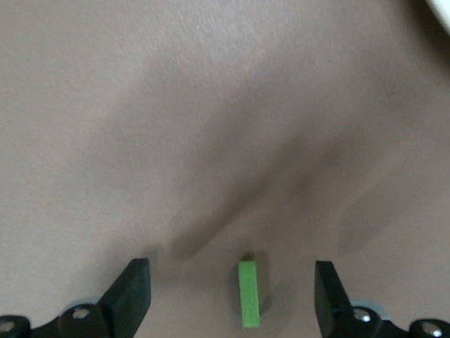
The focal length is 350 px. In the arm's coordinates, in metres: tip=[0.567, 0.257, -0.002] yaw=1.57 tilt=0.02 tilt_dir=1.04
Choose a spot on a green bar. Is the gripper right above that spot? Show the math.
Green bar: at (247, 267)
Going straight down, the gripper lands at: (235, 272)
Gap right in the image: about 0.005 m
Gap up in the image: about 0.003 m
Image right, in the arm's axes = (cos(yaw), sin(yaw)) = (cos(1.57), sin(1.57)) = (0.001, 1.000)
Image up, in the arm's axes = (-sin(yaw), cos(yaw)) = (-1.000, 0.001)
Move = gap right * image right + gap up * image up = 0.005 * (0.001, 1.000) + 0.003 * (-1.000, 0.001) = (-0.003, 0.005) m
New position = tip + move = (0.567, 0.257) + (-0.003, 0.005) = (0.564, 0.262) m
Length of the move = sqrt((-0.003)^2 + 0.005^2) = 0.006 m
Lined up (within 0.02 m)? 0.006 < 0.02, so yes
